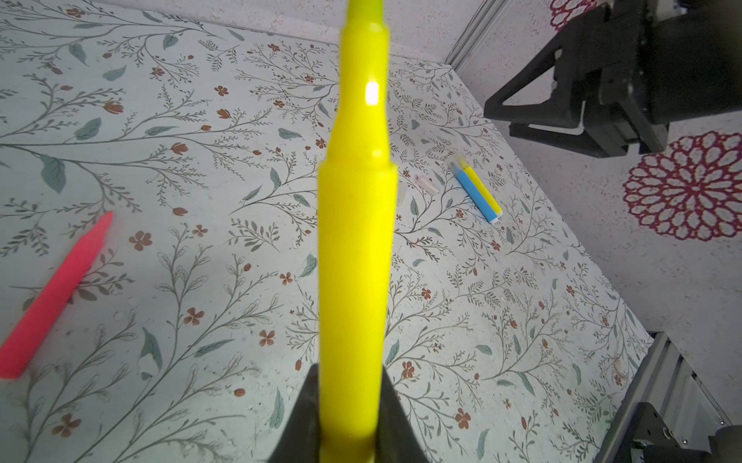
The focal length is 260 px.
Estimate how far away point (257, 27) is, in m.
0.461
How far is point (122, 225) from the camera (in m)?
0.227
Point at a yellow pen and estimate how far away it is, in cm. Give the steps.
Location: (356, 248)
Edge pixels: (318, 231), (393, 231)
Size in pixels = 393 - 318 = 75 px
True size ≈ 1.5 cm
Depth = focal length × true size / size in pixels = 260 × 1.5 / 75 = 5.2 cm
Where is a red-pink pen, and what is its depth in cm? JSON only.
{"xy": [56, 296], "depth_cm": 18.2}
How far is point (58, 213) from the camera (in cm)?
21.3
